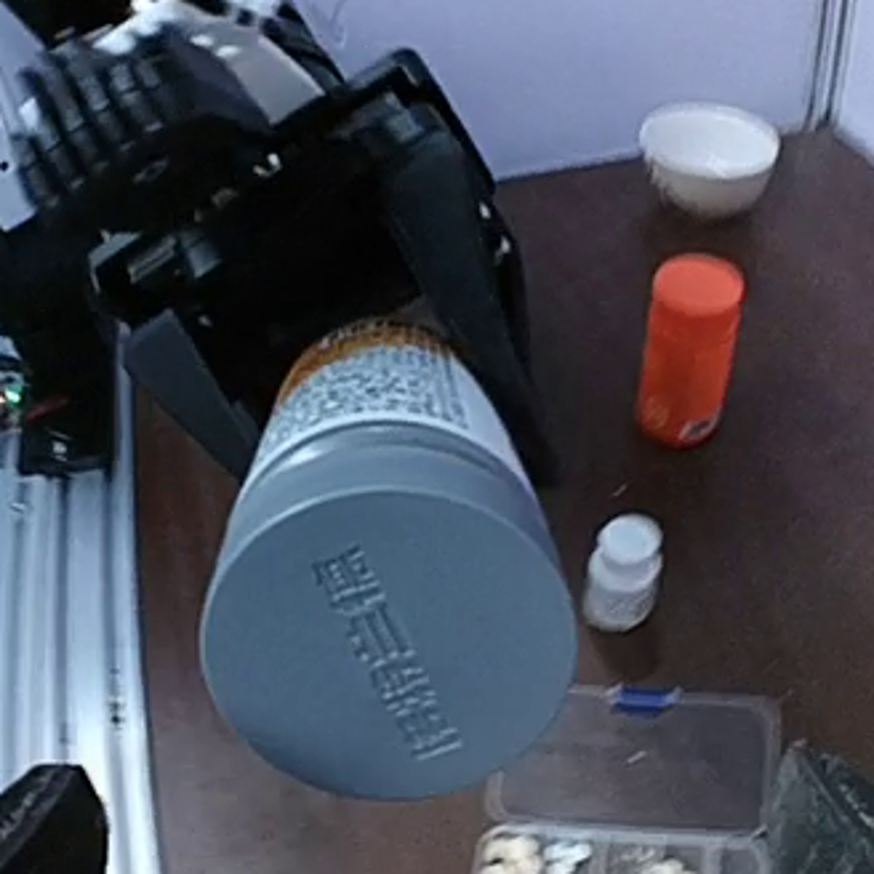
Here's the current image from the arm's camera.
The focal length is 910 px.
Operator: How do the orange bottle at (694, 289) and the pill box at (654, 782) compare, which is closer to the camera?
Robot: pill box
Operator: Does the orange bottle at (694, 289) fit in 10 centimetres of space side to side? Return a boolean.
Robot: True
